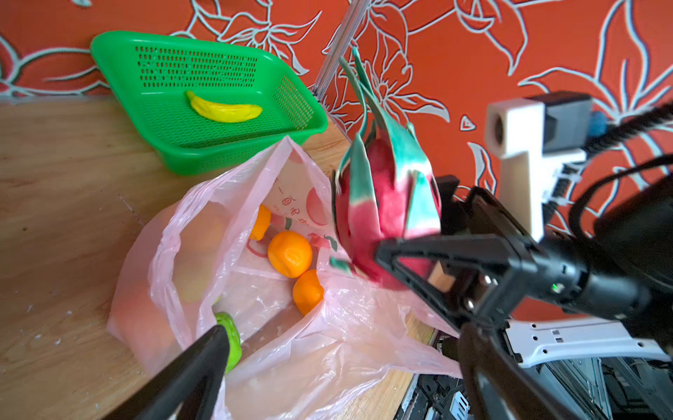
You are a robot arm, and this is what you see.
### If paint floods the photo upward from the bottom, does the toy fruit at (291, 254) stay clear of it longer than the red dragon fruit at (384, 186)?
no

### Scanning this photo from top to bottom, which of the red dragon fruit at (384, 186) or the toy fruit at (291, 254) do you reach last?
the toy fruit

